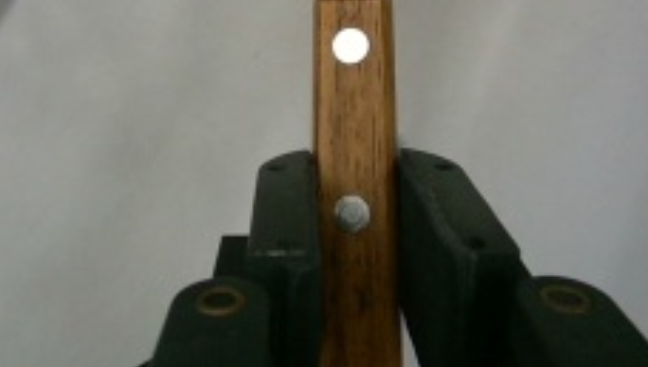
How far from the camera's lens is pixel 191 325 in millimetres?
64

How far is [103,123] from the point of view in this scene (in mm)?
180

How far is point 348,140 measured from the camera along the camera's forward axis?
8.6 centimetres

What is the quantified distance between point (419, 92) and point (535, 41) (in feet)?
0.139

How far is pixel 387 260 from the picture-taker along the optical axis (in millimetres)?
86

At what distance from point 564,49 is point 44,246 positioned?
0.169 metres

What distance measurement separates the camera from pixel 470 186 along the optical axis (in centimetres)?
8.4

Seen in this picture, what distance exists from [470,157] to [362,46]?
11.0 cm

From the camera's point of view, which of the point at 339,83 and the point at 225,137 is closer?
the point at 339,83

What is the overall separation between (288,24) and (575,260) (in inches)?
4.41

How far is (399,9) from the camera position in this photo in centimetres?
19.4

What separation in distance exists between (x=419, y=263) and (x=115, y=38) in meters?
0.139

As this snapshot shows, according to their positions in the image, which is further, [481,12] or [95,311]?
[481,12]

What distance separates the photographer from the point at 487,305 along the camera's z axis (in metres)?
0.071

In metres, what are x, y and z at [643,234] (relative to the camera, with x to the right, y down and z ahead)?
(0.096, 0.015, 0.189)

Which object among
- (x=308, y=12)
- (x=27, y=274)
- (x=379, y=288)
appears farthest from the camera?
(x=308, y=12)

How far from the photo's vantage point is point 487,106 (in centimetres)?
19.1

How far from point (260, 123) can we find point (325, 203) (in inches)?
4.01

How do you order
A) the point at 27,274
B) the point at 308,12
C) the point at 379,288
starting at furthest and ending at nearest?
the point at 308,12
the point at 27,274
the point at 379,288

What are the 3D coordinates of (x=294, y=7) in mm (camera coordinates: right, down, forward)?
(-9, -55, 191)

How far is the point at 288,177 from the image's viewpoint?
0.285 feet

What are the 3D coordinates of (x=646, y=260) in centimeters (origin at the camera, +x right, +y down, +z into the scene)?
(9.6, 2.3, 18.8)

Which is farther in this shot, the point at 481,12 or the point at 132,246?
the point at 481,12
